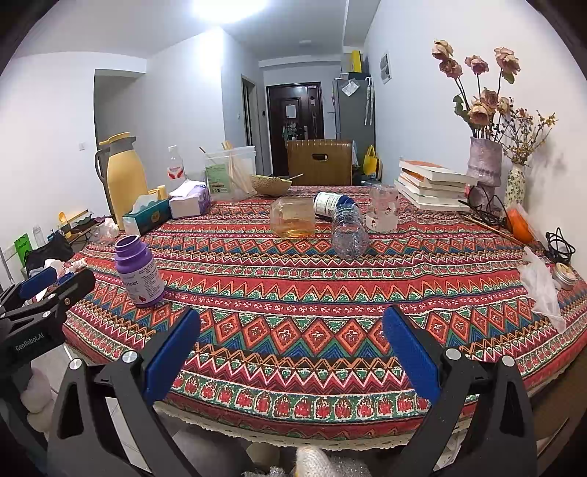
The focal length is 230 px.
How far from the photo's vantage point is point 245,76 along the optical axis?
9.846ft

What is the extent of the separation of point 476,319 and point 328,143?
1242 millimetres

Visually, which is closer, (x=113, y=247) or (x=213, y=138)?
(x=113, y=247)

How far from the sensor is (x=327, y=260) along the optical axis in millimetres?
368

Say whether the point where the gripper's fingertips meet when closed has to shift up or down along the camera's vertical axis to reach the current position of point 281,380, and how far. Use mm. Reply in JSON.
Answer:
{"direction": "down", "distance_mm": 91}

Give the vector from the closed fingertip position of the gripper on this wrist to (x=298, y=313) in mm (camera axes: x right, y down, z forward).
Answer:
(7, 48, 135)

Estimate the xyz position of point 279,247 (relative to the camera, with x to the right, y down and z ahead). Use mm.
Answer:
(-24, 9, 419)

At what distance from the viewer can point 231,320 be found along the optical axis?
0.845 feet

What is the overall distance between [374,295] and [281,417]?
0.631 feet

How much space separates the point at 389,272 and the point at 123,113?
4.25 metres

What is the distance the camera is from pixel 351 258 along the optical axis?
0.36 meters

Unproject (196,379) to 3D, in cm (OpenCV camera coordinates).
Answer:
(-9.4, 13.5, 18.0)

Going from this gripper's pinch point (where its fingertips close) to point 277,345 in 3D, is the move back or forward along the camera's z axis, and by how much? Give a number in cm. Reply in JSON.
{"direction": "forward", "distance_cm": 9.3}

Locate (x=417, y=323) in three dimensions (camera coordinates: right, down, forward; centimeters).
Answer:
(14.7, 9.4, 22.4)

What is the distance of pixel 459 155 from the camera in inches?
33.14

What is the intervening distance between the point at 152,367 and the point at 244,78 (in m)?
4.09

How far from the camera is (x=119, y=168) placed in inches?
19.84

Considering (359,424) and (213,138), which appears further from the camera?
(213,138)

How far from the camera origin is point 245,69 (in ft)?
9.76

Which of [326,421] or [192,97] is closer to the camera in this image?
[326,421]

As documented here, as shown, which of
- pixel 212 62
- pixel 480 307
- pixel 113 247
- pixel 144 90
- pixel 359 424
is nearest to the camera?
pixel 359 424

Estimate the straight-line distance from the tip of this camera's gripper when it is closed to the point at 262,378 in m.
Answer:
0.11

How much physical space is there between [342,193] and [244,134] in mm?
3135

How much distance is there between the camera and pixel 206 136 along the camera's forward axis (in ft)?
8.54

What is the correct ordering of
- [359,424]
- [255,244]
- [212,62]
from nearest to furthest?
[359,424] < [255,244] < [212,62]

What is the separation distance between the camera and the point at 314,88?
3.94 m

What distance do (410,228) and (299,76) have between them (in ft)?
15.99
